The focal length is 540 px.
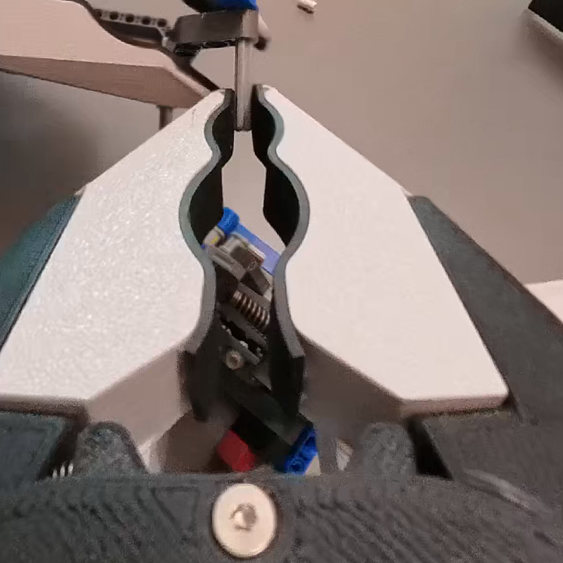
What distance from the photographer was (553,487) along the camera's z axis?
0.214 ft

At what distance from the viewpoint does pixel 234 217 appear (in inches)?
7.80

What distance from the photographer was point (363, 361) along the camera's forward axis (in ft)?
0.240

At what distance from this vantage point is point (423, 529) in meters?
0.058

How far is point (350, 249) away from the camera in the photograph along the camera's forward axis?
8.6 centimetres

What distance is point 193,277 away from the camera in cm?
8.0

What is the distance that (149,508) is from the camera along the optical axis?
0.057 metres

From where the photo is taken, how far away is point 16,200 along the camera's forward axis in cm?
21.2

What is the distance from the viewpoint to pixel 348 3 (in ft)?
0.924
